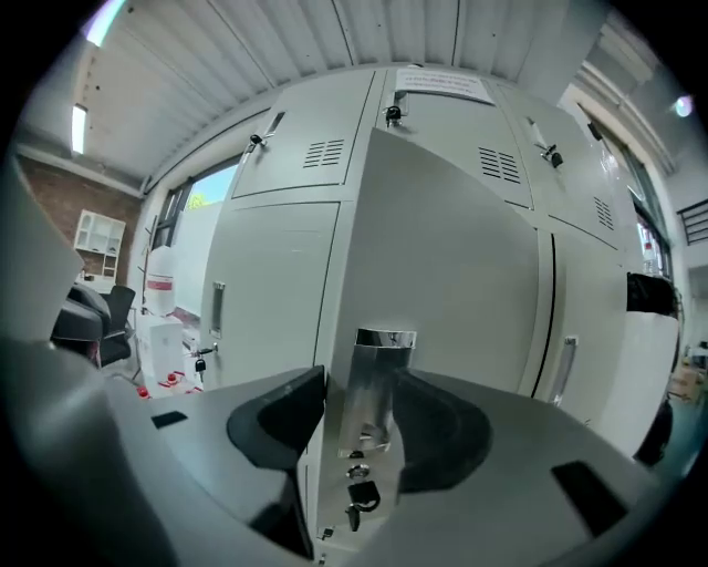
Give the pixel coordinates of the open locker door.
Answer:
(443, 277)

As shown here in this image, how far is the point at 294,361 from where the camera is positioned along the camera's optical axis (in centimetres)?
22.6

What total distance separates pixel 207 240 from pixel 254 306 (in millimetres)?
1908

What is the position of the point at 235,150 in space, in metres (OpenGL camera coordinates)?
(-1.392, 1.539, -1.341)

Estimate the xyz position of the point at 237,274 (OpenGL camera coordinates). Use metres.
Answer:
(-0.217, 0.019, -0.265)

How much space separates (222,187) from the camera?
4.914 ft

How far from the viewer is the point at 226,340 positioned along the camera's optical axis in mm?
263

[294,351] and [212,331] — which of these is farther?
[212,331]

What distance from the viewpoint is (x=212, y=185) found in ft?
5.159

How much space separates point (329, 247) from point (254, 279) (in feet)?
0.462

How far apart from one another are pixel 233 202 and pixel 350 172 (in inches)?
10.16

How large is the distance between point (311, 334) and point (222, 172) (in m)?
2.589

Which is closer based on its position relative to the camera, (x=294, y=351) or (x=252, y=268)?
(x=294, y=351)

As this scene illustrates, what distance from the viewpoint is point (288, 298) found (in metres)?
0.236

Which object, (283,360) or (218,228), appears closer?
(283,360)

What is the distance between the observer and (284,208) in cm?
25.2

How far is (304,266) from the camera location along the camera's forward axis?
0.767 ft

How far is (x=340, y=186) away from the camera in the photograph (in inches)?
9.18
